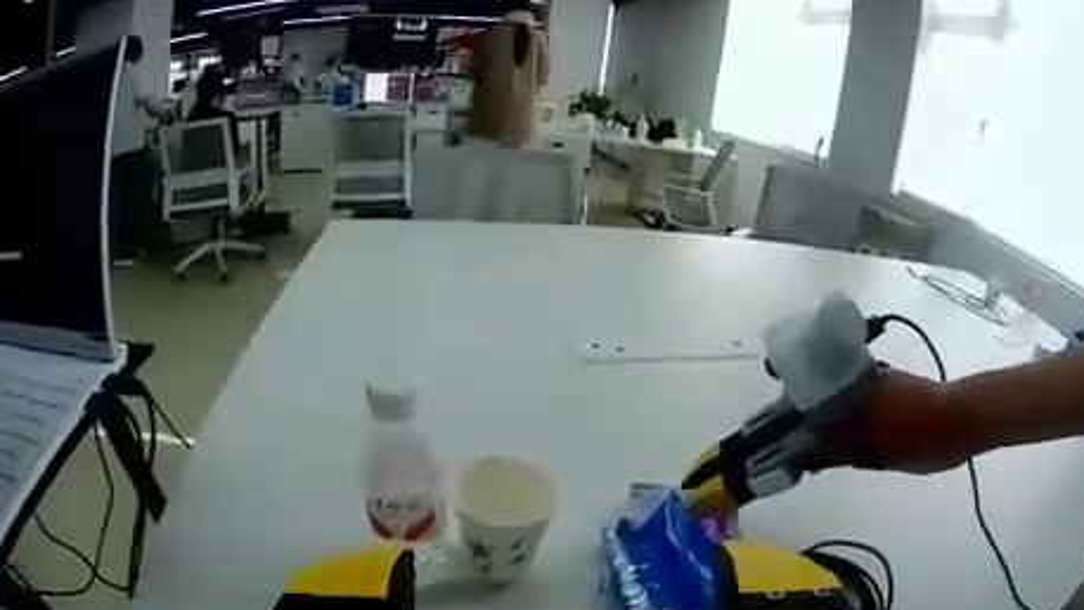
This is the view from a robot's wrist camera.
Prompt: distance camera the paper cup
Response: It's roughly 33.1 centimetres from the lens.

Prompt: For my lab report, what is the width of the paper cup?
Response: Something like 6.1 centimetres.

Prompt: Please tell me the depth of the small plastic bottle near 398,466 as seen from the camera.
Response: I'd say 27.5 centimetres.

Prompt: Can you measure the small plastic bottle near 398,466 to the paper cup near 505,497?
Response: Straight line: 8.7 centimetres.

